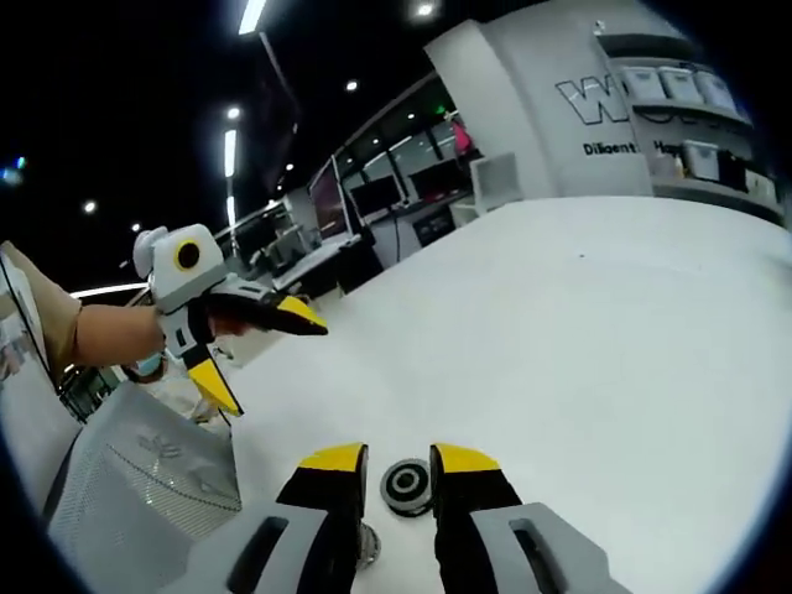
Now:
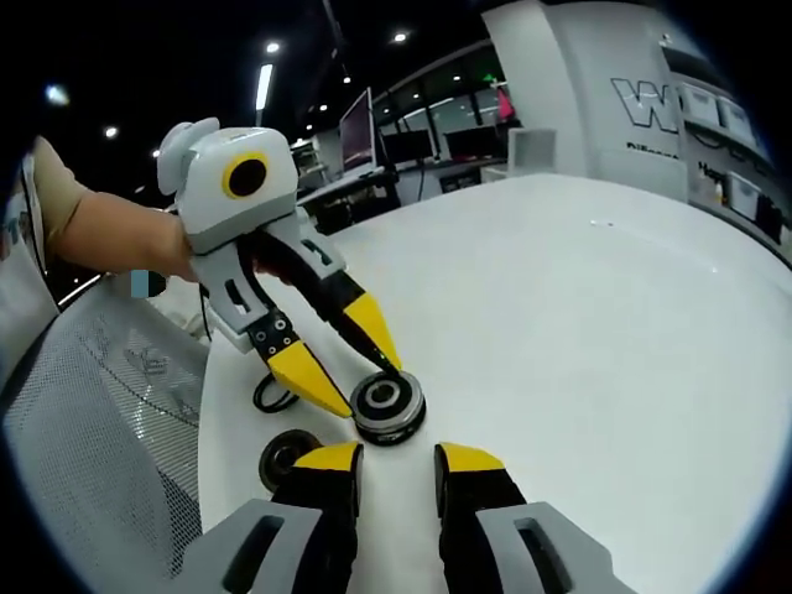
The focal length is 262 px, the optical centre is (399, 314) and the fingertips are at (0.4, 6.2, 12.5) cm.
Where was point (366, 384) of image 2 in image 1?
[391, 472]
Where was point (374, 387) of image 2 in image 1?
[398, 476]
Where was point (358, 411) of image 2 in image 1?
[387, 494]
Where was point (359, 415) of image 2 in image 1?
[388, 496]
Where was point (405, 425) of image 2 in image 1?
[425, 502]
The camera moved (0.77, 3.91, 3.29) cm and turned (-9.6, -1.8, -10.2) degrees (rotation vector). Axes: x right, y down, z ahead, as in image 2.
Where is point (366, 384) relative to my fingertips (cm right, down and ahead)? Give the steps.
Same point in image 1: (391, 472)
Lens distortion: too large to triangulate
Depth by eye ≈ 14.7 cm
Right of the camera = (x − centre x) × depth ÷ focal length = (366 − 399) × 14.7 ÷ 262 = -1.9 cm
Down from the camera = (y − centre y) × depth ÷ focal length = (384 − 314) × 14.7 ÷ 262 = 3.9 cm
From the fingertips = (right, down, depth) − fingertips = (-1.9, 3.9, 14.7) − (0.4, 6.2, 12.5) = (-2.3, -2.3, 2.2) cm
Would closing now pinch that exact spot? no
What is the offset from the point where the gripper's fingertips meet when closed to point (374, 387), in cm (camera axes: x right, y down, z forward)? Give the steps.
Same point in image 1: (398, 476)
Lens distortion: too large to triangulate
Depth by eye ≈ 14.3 cm
Right of the camera = (x − centre x) × depth ÷ focal length = (374 − 399) × 14.3 ÷ 262 = -1.4 cm
Down from the camera = (y − centre y) × depth ÷ focal length = (387 − 314) × 14.3 ÷ 262 = 4.0 cm
From the fingertips = (right, down, depth) − fingertips = (-1.4, 4.0, 14.3) − (0.4, 6.2, 12.5) = (-1.8, -2.2, 1.8) cm
Would closing now pinch that exact spot? no
